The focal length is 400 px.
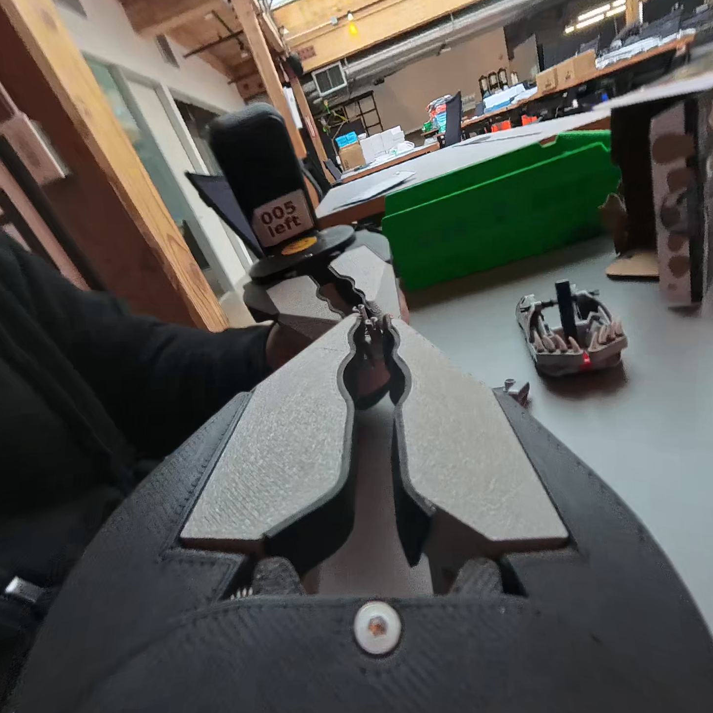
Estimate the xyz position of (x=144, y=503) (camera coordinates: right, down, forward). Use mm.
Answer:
(-37, 26, 71)

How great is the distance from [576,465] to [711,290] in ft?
1.071

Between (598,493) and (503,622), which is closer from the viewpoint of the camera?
(503,622)

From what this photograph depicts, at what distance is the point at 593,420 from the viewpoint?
0.226 metres

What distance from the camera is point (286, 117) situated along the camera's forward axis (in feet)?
15.934

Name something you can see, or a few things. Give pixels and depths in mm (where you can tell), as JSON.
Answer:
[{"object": "green bin", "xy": [496, 211], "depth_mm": 450}, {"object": "toothed grey lego assembly", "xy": [572, 333]}]

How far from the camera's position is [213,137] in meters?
0.225

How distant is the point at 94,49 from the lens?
3598mm

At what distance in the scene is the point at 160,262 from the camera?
0.971 m

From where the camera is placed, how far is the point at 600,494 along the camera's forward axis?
0.069 meters

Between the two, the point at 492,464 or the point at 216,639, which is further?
the point at 492,464

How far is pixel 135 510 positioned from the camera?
0.230ft

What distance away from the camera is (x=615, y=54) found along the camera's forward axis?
2.671 m

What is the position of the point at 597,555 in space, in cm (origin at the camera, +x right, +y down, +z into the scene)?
(3.8, 3.1, 6.0)

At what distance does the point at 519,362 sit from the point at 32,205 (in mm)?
822

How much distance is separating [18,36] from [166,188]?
4024 millimetres

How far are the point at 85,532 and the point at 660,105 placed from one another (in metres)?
0.541

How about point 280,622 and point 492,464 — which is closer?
point 280,622
